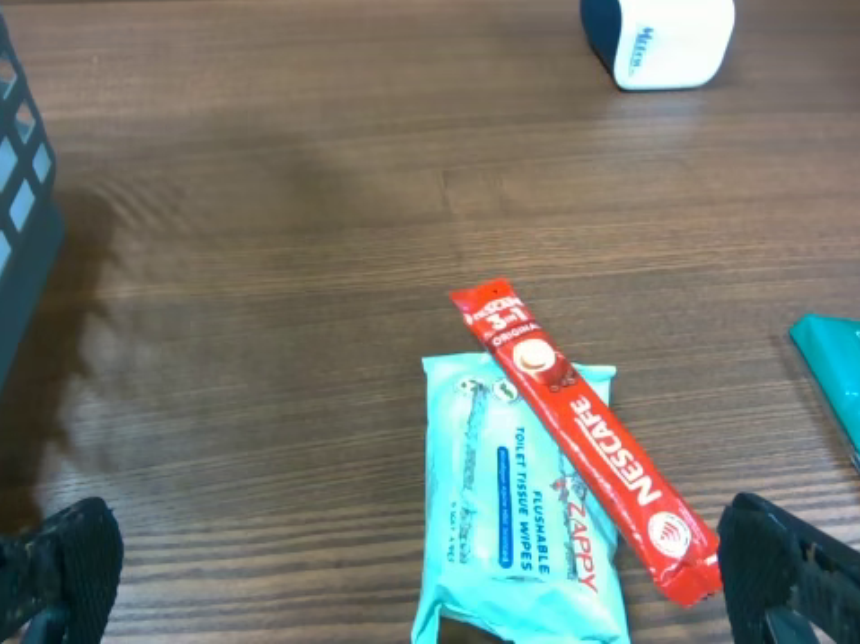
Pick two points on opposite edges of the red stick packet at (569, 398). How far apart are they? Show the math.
Actual size ≈ 15.1 cm
Opposite edges: (486, 284), (710, 592)
Apparent size = √((710 - 486)² + (592 - 284)²) = 381 px
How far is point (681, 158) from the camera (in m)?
0.399
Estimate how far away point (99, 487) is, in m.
0.239
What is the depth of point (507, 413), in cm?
23.5
